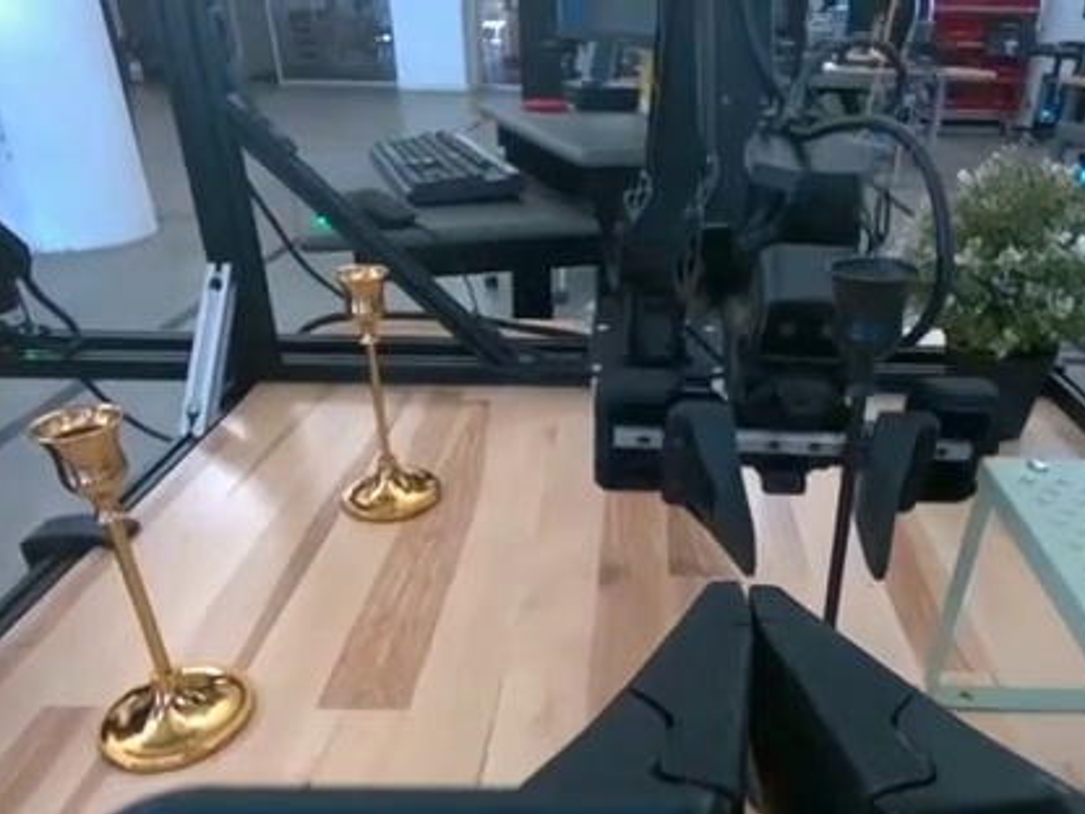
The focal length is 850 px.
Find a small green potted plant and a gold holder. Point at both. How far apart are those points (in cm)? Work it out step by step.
Small green potted plant: pixel (1049, 290), depth ≈ 57.5 cm
Gold holder: pixel (176, 718), depth ≈ 38.7 cm
Offset across the image ≈ 54.1 cm
Depth offset = 57.5 − 38.7 = 18.8 cm
Straight-line distance = √(offset across the image² + depth offset²) = √(54.1² + 18.8²) = 57.3 cm
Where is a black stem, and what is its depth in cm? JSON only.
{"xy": [859, 392], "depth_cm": 29.3}
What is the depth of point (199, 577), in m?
0.494
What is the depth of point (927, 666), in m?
0.444
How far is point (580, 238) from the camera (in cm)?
101.7
